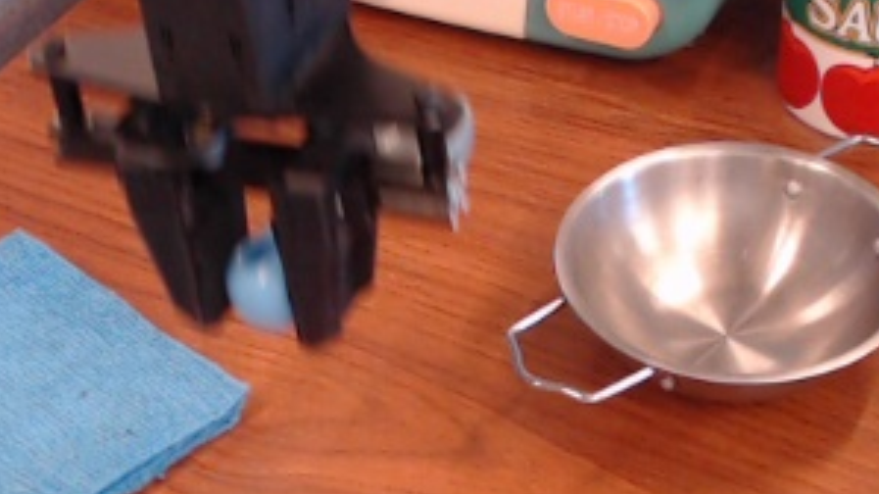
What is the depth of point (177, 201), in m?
0.406
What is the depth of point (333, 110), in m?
0.379
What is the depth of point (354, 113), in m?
0.378
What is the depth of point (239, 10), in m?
0.366
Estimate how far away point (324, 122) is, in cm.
39.4
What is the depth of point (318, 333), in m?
0.422
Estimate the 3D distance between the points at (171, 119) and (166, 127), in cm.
0.3
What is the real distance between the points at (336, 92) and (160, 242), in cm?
6.3
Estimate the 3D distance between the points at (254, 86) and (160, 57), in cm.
2.2
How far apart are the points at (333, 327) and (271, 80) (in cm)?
6.5
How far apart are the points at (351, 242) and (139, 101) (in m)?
0.059
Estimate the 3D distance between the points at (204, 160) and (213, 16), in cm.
4.5
